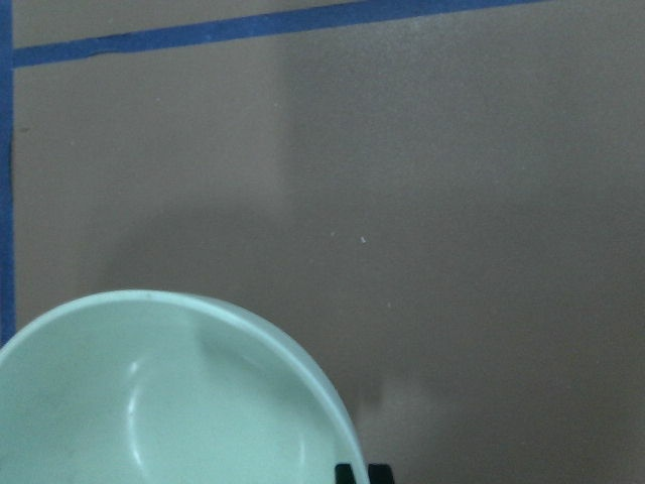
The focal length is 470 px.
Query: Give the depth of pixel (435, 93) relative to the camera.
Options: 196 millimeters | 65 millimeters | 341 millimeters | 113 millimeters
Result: 196 millimeters
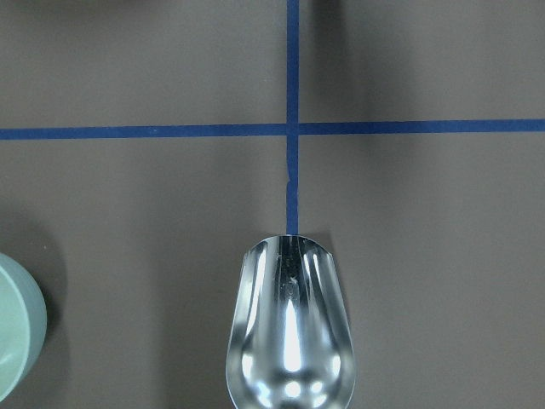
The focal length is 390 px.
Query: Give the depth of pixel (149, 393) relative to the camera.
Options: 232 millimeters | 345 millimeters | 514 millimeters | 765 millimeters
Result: 345 millimeters
